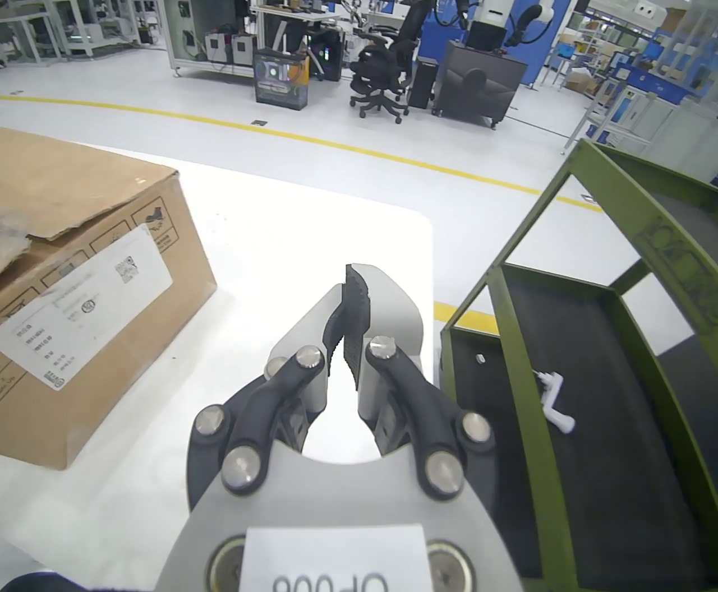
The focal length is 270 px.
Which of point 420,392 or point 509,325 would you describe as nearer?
point 420,392

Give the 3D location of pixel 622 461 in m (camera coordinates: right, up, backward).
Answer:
(0.505, -0.317, -0.443)

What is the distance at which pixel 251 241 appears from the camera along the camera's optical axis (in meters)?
0.430

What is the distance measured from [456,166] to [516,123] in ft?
6.456

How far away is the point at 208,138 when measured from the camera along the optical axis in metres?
1.959

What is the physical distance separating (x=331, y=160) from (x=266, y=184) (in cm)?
161.4

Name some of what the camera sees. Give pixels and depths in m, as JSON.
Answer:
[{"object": "cart", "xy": [590, 291], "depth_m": 0.704}, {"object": "box", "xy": [85, 263], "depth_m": 0.189}]

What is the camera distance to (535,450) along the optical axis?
42.9cm

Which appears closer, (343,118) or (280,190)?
(280,190)

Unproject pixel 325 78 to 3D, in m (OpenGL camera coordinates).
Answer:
(-0.299, 2.688, -3.333)

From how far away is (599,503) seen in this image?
398mm

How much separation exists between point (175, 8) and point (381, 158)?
2.669m

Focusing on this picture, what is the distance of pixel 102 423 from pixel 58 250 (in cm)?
18.0

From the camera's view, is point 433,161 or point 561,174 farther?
point 433,161

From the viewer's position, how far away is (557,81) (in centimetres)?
513.0

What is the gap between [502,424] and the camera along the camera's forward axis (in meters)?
0.758

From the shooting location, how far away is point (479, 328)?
115.0 centimetres

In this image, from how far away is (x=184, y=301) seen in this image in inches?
12.06
